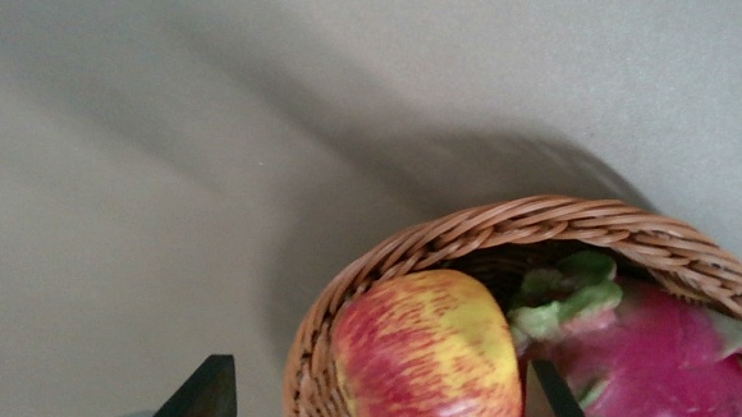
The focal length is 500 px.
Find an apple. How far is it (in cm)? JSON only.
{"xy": [422, 344], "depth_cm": 16.4}
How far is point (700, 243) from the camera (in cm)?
19.9
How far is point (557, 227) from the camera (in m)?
0.193
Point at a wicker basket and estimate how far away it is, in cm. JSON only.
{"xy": [493, 242], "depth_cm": 19.6}
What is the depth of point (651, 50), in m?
0.230
